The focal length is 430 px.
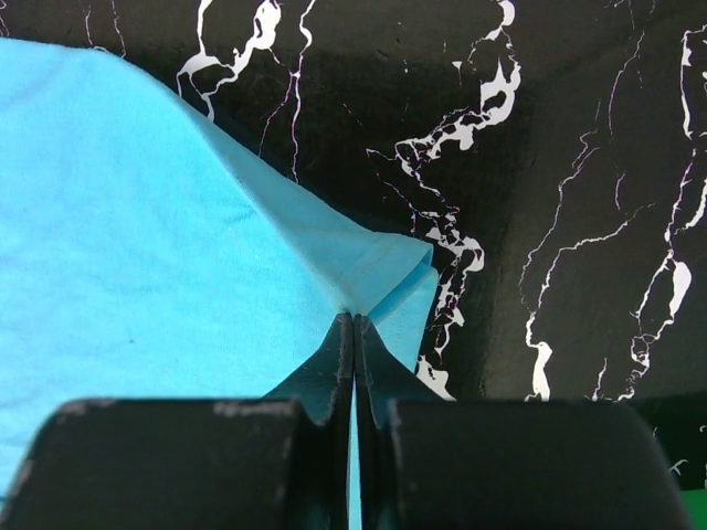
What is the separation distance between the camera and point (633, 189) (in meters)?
0.20

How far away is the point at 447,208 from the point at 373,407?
0.14 metres

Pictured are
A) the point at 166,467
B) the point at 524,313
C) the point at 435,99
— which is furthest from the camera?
the point at 524,313

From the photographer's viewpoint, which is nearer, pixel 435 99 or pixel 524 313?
pixel 435 99

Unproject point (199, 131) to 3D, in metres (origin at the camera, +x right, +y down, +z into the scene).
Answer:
(-0.069, -0.060, 0.187)

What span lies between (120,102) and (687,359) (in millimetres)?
297

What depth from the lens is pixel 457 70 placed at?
18.8 centimetres

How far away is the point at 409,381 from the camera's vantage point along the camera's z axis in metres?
0.09

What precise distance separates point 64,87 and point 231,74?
0.08 meters

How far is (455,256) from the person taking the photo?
0.21m

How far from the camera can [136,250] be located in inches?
8.27

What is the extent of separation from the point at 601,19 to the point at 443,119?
0.08 meters

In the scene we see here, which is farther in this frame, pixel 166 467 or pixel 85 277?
pixel 85 277

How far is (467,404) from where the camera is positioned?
3.4cm

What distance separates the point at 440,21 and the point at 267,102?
0.08 meters

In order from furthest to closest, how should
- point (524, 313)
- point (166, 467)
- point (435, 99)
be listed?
point (524, 313) > point (435, 99) > point (166, 467)

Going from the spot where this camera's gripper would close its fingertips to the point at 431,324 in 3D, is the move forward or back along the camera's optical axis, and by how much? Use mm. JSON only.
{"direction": "forward", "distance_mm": 65}

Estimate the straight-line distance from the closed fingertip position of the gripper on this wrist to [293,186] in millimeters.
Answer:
80

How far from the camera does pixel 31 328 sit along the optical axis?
0.22 metres

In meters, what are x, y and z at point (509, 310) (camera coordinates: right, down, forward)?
(0.074, 0.020, 0.211)

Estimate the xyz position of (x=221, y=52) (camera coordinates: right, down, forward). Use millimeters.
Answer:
(-60, -96, 190)

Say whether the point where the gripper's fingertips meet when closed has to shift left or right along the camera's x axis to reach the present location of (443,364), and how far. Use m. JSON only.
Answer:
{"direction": "right", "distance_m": 0.045}

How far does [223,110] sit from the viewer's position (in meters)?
0.20

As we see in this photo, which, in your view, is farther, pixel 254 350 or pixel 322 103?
pixel 254 350

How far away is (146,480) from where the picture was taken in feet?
0.10

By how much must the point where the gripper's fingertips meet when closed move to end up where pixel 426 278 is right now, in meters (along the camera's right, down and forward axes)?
(0.034, -0.015, 0.056)

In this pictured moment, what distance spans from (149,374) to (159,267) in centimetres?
5.8
